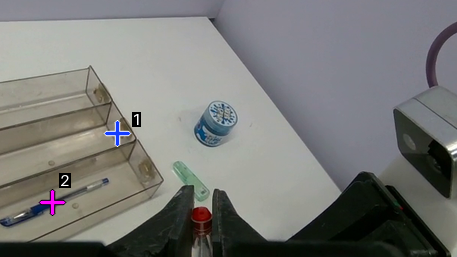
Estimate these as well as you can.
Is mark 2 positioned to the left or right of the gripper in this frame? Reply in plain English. Compared with the jaws, mark 2 is off to the left.
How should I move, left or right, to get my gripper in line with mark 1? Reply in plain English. With respect to the fingers, mark 1 is located on the left.
